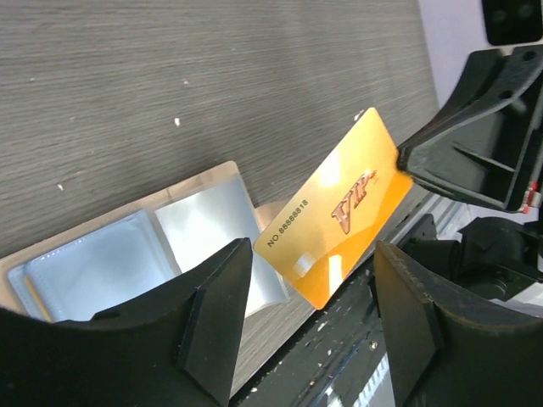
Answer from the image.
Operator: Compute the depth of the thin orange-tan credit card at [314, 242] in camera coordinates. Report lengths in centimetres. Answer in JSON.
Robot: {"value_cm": 16.5}
